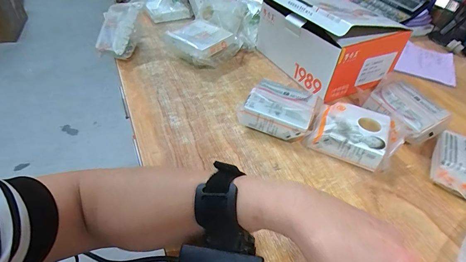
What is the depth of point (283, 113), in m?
0.37
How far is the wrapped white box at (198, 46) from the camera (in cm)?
51.6
